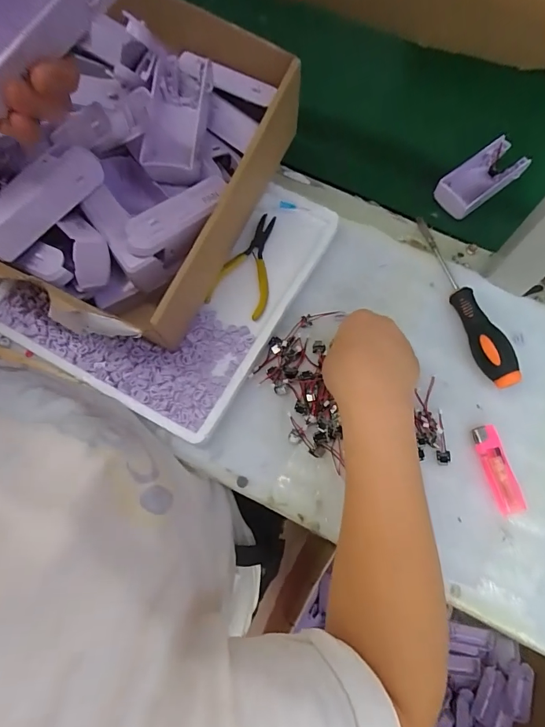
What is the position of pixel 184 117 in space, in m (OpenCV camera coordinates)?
(-0.078, -0.219, 0.388)

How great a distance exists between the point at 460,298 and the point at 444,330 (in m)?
0.035

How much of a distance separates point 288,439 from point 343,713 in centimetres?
21.4

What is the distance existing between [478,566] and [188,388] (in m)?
0.302

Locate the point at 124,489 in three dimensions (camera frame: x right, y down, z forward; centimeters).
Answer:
(-8.8, 7.5, 24.1)

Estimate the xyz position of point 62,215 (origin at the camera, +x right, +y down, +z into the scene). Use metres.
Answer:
(-0.163, -0.113, 0.334)

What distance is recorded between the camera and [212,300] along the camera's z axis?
405 mm

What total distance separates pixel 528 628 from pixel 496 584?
41mm

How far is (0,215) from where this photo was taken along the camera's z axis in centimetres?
33.3

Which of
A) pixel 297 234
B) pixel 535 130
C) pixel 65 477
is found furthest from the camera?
pixel 535 130

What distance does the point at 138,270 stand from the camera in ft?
1.084

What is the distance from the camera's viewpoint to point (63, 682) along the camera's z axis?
15.4 cm

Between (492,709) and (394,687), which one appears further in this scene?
(492,709)

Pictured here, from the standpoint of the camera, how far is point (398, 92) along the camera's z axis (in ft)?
1.417

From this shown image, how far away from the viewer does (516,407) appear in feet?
1.250

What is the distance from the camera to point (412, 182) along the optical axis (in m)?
0.577

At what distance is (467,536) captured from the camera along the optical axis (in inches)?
13.76

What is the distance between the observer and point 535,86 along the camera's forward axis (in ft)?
1.514

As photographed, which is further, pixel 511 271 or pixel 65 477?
pixel 511 271

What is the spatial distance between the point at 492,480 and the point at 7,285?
1.623 feet

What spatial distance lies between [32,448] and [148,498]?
2.81 inches

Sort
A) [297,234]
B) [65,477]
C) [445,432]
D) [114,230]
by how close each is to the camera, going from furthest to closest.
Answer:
1. [297,234]
2. [445,432]
3. [114,230]
4. [65,477]

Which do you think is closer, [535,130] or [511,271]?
[511,271]
